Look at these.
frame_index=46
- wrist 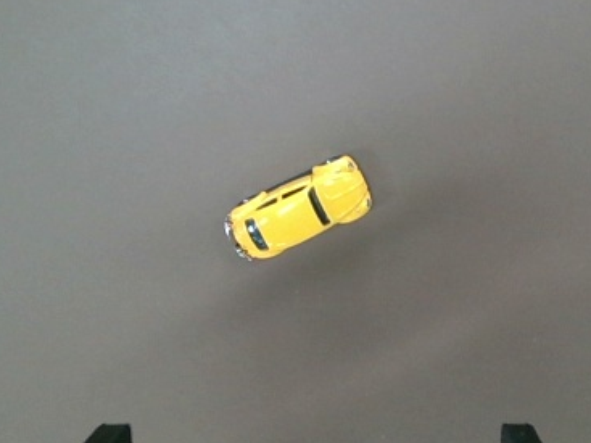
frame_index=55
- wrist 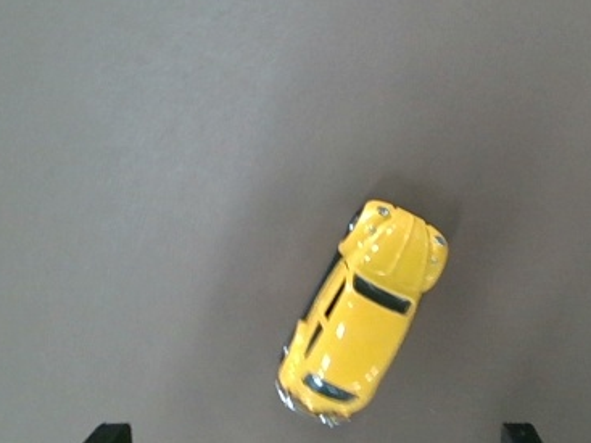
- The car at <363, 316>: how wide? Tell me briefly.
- The car at <363, 316> is roughly 0.045 meters across.
